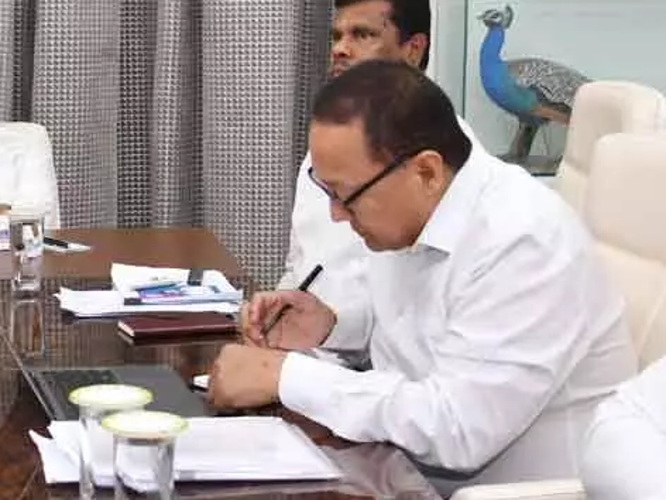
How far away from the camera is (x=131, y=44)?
4213 mm

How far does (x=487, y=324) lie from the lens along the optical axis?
7.06 feet

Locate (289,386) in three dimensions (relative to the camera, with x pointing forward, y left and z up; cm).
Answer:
(198, 5, -16)

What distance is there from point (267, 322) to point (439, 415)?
1.29ft

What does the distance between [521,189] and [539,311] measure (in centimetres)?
19

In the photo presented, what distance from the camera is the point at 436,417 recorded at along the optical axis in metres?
2.04

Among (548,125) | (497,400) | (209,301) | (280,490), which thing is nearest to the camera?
(280,490)

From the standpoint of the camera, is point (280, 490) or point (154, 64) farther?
point (154, 64)

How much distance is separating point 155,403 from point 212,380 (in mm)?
105

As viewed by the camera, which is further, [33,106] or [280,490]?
[33,106]

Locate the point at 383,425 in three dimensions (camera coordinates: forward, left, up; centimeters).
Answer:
(196, -6, -21)

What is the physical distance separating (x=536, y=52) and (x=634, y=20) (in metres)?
0.26

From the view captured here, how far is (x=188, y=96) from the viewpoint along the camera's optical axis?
4.25 meters

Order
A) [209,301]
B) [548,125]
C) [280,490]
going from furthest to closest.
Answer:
[548,125], [209,301], [280,490]

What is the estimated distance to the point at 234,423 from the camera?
1.88m

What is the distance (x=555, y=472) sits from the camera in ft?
7.67

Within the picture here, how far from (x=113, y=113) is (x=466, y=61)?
0.89 meters

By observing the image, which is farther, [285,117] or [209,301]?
[285,117]

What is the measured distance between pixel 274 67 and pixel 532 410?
6.80 feet

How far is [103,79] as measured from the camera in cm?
411

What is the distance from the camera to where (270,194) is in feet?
13.6

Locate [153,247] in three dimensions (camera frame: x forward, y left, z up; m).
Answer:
(3.12, 0.34, 0.00)

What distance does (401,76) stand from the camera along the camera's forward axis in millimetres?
2181
